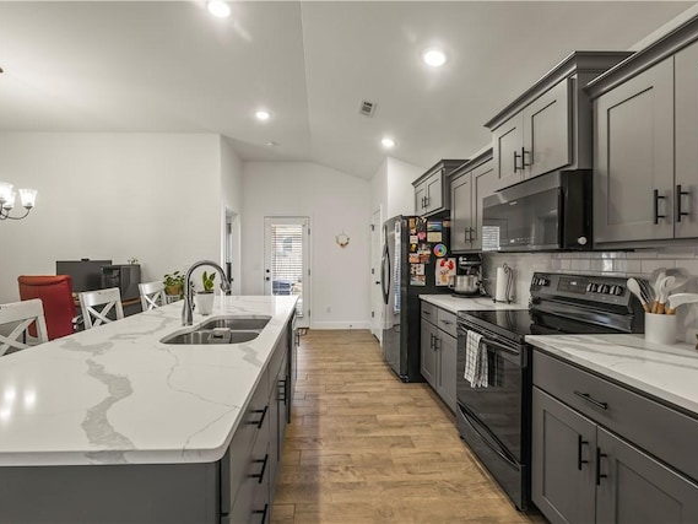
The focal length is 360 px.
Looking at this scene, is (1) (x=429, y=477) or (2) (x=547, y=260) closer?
(1) (x=429, y=477)

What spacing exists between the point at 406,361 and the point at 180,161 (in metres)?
3.87

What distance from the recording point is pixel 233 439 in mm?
879

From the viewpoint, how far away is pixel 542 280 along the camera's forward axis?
8.39ft

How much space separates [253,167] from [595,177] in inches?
212

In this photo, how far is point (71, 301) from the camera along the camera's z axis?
329cm

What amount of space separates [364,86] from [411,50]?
726 millimetres

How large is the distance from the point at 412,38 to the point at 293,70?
4.15 ft

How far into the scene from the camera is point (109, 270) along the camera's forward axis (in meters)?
4.20

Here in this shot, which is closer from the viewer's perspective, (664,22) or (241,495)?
(241,495)

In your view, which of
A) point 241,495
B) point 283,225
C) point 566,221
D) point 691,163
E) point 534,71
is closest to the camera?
point 241,495

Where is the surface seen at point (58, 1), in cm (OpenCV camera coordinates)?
(-199, -178, 239)

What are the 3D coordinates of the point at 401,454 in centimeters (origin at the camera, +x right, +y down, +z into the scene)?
(34, 125, 237)

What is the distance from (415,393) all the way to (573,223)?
2.22 m

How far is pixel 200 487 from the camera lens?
0.72 m

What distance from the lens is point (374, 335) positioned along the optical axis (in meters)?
5.79

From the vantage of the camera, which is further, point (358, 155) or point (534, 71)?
point (358, 155)

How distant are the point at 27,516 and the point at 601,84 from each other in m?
2.49

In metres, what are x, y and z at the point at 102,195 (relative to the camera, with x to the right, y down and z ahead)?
(-3.30, -0.88, 4.69)

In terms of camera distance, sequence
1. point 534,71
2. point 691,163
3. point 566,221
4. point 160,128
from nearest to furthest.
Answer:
point 691,163 → point 566,221 → point 534,71 → point 160,128

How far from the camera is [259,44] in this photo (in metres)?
2.95

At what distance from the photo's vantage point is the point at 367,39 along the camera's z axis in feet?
8.69

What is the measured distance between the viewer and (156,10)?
2.51m
